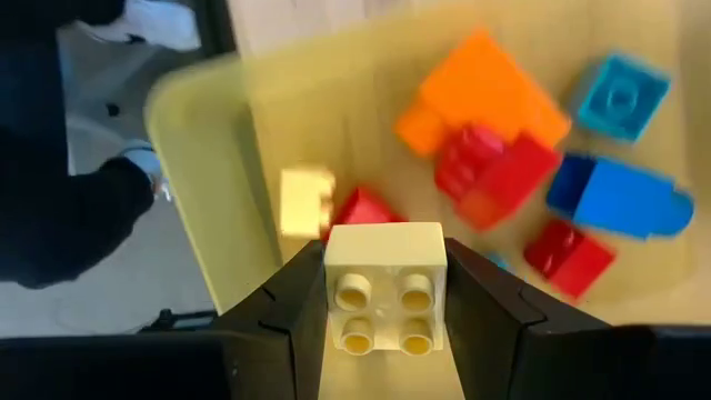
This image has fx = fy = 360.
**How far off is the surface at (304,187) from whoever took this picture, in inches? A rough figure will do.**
7 inches

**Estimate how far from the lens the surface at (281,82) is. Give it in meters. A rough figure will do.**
0.20 meters

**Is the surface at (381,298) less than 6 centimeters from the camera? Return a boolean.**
false

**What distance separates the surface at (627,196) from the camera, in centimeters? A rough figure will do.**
17 centimeters

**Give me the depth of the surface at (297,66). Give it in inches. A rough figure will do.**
8 inches

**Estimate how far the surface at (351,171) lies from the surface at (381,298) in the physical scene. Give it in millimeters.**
120 millimeters

